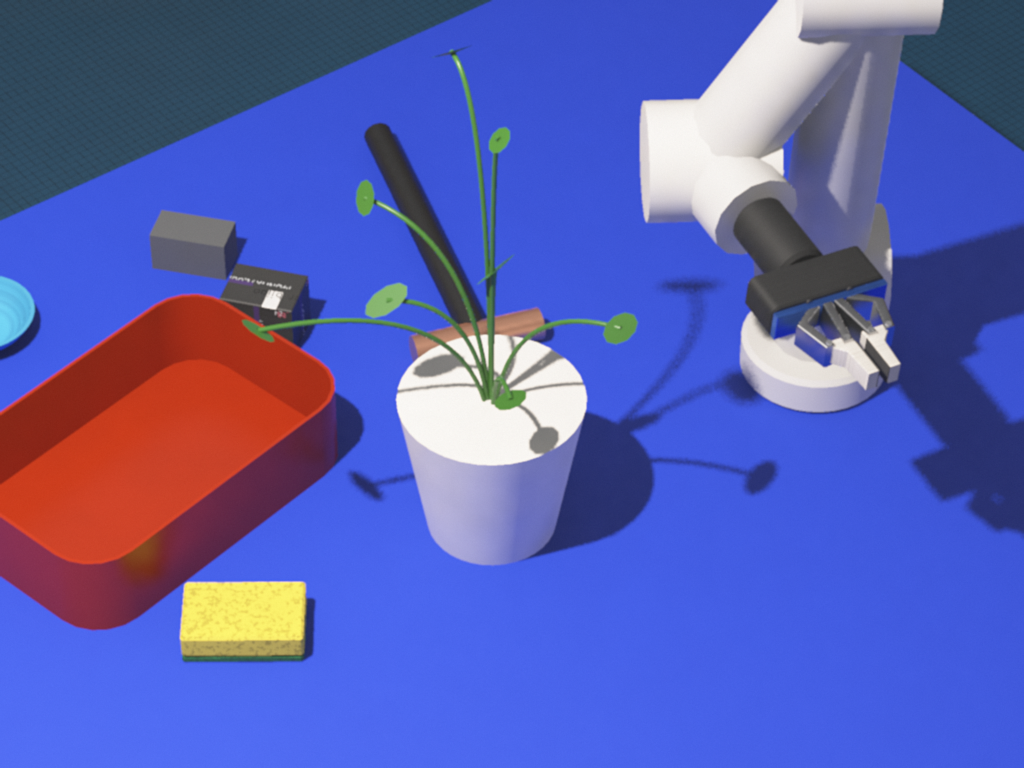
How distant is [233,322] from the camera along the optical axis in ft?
9.053

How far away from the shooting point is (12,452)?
8.839 feet

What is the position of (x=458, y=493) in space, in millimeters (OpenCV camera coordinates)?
(-40, 83, 2576)

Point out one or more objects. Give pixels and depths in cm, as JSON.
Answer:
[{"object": "box", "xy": [270, 298], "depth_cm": 279.3}, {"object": "block", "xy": [193, 245], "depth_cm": 286.7}]

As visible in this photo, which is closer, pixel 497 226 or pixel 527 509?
pixel 527 509

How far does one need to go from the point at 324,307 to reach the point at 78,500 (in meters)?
0.296

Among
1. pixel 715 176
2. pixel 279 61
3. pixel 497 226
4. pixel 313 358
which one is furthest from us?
pixel 279 61

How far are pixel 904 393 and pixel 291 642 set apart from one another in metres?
0.569

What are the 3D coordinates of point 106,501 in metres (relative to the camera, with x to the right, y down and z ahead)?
(-0.319, 0.093, 2.688)

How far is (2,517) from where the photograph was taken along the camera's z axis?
2.577 meters

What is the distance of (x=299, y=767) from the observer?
8.178 ft

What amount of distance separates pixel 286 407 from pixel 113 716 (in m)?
0.348

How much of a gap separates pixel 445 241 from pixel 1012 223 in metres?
0.491

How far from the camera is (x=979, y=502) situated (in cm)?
269.5

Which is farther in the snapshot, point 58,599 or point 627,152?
point 627,152

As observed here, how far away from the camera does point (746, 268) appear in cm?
289.9

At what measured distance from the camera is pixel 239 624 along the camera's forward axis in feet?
8.399

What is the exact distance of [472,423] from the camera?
2.571 meters
